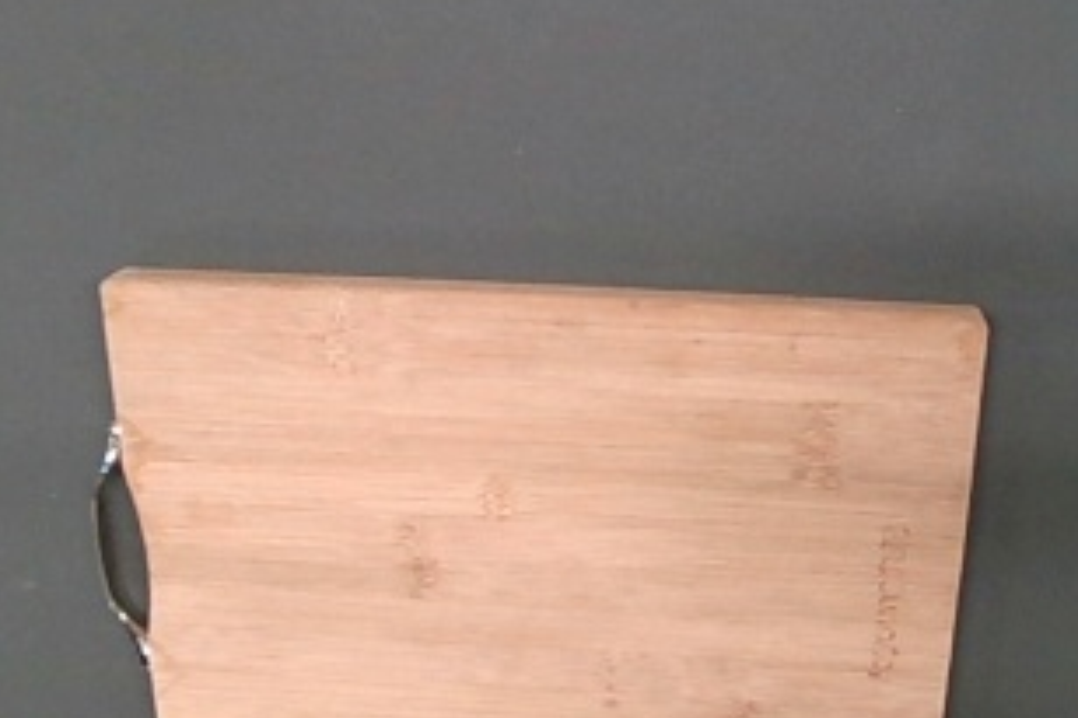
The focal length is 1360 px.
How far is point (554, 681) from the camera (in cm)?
55.5
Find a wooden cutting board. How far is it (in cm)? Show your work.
Position in the image: (544, 565)
Opposite edges: (146, 540), (960, 581)
Size in pixels = sqrt((960 - 146)**2 + (581 - 540)**2) = 815 px
True size ~ 32.5 cm
Depth = focal length * true size / size in pixels = 1360 * 32.5 / 815 = 54.2 cm
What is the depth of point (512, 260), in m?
0.506
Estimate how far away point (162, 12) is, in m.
0.484
